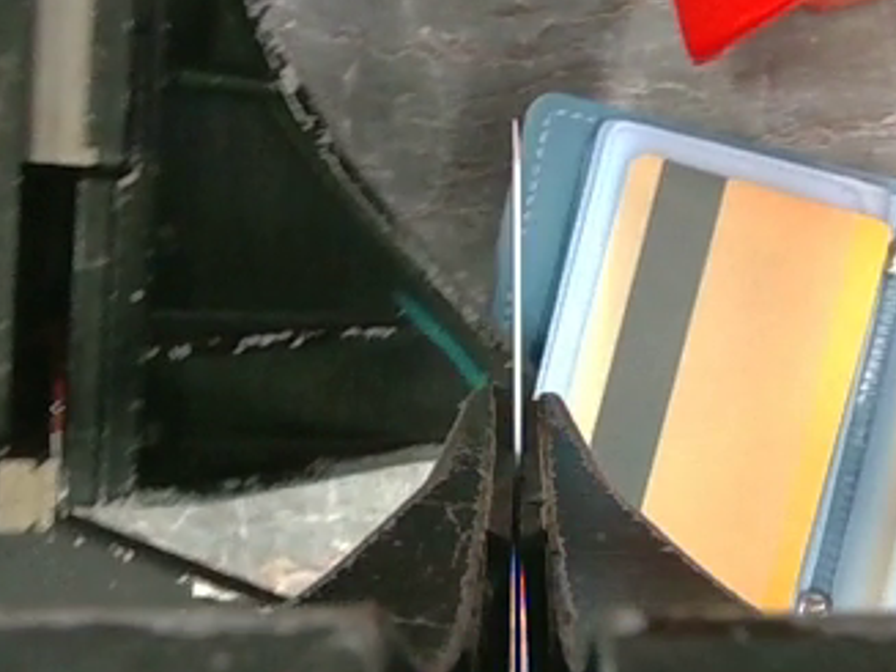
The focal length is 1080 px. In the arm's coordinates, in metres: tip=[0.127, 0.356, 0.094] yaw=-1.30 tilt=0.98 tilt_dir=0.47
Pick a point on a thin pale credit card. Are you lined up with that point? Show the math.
Thin pale credit card: pixel (735, 297)
Going straight down, the gripper lands at: (610, 403)
Gap right in the image ≈ 0.024 m
Gap up in the image ≈ 0.020 m
Image right, in the arm's axes = (cos(yaw), sin(yaw)) = (cos(-1.30), sin(-1.30)) = (0.267, -0.964)
Image up, in the arm's axes = (-sin(yaw), cos(yaw)) = (0.964, 0.267)
Move = gap right × image right + gap up × image up = 0.024 × (0.267, -0.964) + 0.020 × (0.964, 0.267) = (0.026, -0.018) m
Target = tip + move = (0.127, 0.356) + (0.026, -0.018) = (0.153, 0.338) m
Distance to move = √(0.026² + (-0.018)²) = 0.032 m
Lined up (within 0.02 m)? 0.032 ≥ 0.02, so no
